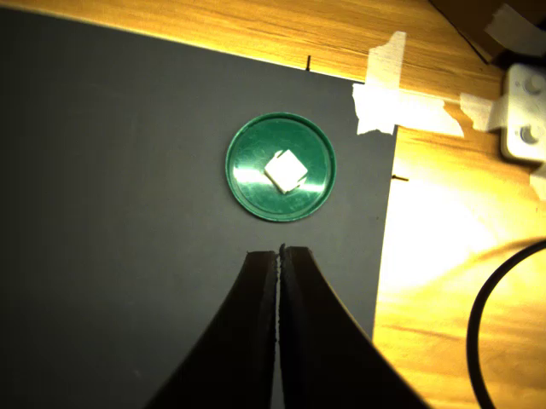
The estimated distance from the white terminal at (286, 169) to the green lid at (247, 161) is 0.024 m.
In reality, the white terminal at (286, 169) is 0.020 m wide.
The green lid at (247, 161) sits 0.317 m from the camera.
